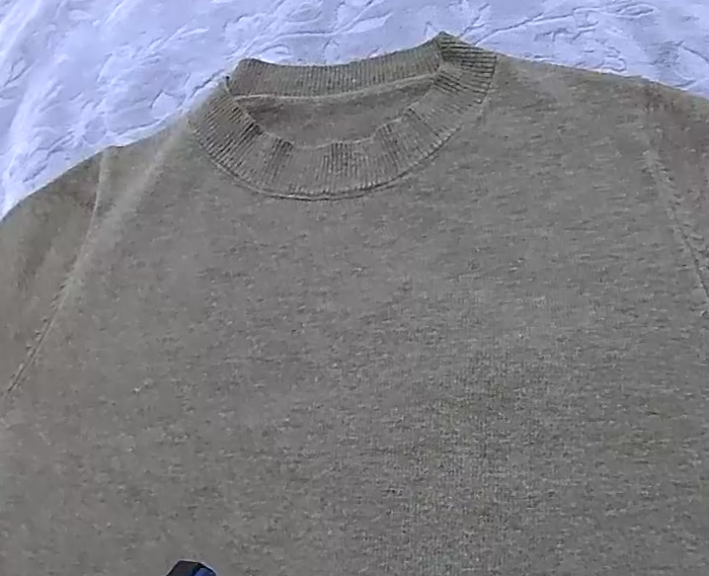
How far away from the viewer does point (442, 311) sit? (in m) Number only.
0.252
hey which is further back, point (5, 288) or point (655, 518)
point (5, 288)
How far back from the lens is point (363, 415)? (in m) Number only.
0.244
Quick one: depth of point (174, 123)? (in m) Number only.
0.354
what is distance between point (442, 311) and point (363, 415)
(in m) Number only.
0.054
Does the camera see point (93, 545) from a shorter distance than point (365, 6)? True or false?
true
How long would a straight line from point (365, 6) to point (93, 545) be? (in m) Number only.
0.339
